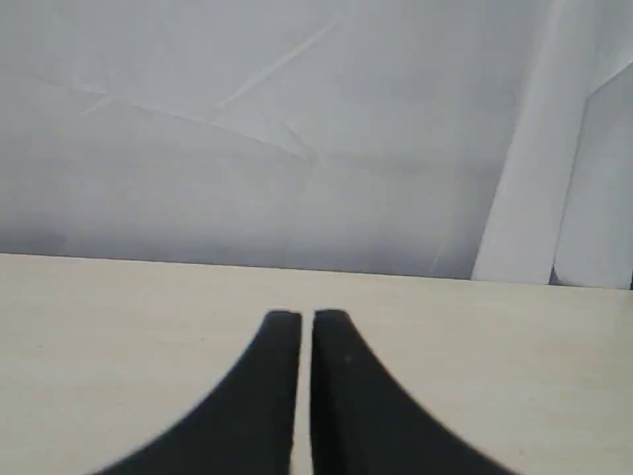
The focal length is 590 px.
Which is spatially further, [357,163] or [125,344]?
[357,163]

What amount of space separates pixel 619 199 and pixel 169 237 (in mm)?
572

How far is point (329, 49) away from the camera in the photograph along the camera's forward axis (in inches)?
26.59

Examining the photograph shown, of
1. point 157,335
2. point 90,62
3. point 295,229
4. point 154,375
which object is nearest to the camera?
point 154,375

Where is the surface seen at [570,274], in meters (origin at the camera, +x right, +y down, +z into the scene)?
(0.336, 0.048, 0.801)

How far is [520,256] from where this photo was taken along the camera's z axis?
788 millimetres

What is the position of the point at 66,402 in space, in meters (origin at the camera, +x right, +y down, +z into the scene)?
(-0.191, 0.126, 0.451)

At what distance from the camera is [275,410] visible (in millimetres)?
78

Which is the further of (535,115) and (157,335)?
(535,115)

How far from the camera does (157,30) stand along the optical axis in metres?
0.652

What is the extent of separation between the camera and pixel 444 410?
1.637ft

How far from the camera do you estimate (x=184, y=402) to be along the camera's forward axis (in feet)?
1.533

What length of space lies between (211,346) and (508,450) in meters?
0.263

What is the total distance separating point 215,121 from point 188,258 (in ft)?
0.600

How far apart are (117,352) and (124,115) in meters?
0.300

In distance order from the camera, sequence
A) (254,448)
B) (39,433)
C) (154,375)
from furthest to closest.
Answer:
1. (154,375)
2. (39,433)
3. (254,448)

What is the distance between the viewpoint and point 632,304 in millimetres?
750

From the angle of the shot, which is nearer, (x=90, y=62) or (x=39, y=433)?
(x=39, y=433)

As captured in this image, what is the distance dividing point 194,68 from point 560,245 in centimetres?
51.7

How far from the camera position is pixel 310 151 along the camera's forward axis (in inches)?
28.42

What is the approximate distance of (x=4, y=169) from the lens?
69.7 cm

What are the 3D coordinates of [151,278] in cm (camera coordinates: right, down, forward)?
(-18.6, 4.6, 66.5)

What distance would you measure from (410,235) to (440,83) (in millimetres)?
196
